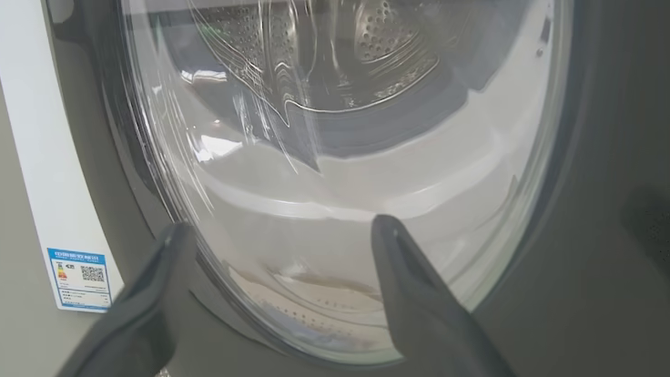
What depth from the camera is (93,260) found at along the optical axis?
0.498m

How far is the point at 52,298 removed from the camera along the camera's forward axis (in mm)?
573

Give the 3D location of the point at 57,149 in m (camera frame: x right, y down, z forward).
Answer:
(-0.264, -0.036, 0.410)

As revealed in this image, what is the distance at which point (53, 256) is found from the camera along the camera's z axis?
0.493 m

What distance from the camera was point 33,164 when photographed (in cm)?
42.0

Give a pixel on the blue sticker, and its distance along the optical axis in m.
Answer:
[79,279], 0.514 m

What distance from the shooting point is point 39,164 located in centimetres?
42.0

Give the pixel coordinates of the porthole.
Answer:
(340, 88)

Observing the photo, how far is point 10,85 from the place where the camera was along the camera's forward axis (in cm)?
36.7

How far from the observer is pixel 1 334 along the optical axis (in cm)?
52.2

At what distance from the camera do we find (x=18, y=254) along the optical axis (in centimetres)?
60.9
